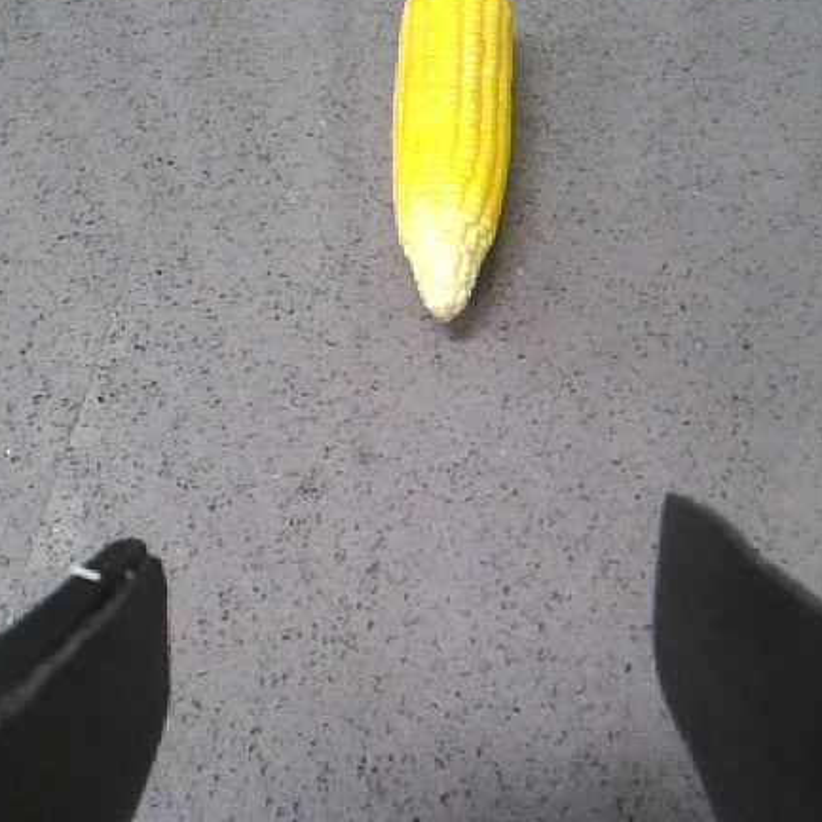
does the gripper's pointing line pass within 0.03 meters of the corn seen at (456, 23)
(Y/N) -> N.
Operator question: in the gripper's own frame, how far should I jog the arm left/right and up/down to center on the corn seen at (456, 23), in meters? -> 0.019 to the right, 0.059 up
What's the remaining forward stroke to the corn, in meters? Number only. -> 0.308
